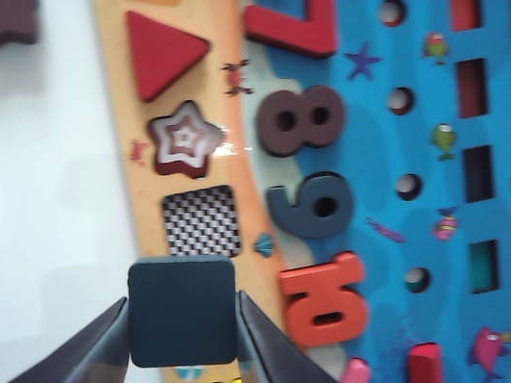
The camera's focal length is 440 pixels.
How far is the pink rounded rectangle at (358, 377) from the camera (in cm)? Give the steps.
True size: about 1.4 cm
Opposite edges: (343, 371), (369, 382)
Size in the image = sqrt((369 - 343)^2 + (382 - 371)^2) = 28 px
Depth = focal length * true size / size in the image = 440 * 1.4 / 28 = 22.0 cm
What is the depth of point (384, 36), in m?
0.20
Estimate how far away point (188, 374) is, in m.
0.22
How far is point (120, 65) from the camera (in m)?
0.20
